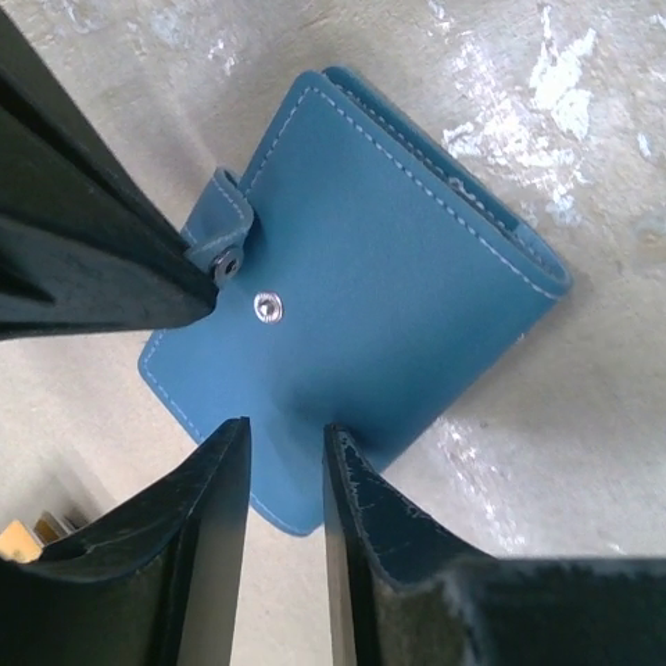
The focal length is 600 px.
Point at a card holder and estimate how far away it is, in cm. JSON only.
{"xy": [383, 271], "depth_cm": 13.7}
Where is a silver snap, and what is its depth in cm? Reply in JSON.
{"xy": [269, 305], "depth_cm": 15.4}
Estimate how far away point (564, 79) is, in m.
0.123
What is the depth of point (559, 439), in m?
0.146
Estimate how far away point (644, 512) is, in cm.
14.2
